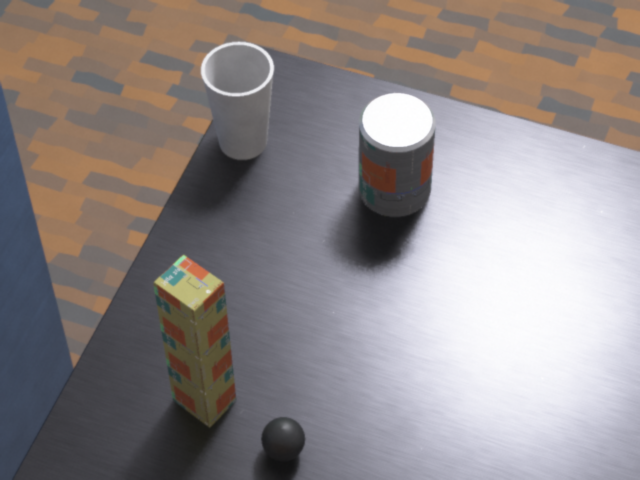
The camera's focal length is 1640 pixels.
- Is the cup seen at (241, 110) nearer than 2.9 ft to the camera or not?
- No.
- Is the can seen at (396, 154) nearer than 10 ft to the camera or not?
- Yes.
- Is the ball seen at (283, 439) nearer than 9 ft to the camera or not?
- Yes.
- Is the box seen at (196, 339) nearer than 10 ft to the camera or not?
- Yes.
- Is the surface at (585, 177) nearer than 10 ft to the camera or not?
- Yes.
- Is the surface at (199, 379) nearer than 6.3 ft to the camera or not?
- Yes.
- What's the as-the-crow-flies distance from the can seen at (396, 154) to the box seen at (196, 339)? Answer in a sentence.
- In the real scene, the can seen at (396, 154) and the box seen at (196, 339) are separated by 1.0 ft, point to point.
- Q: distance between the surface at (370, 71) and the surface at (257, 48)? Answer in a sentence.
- The 3D distance between the surface at (370, 71) and the surface at (257, 48) comes to 4.4 ft.
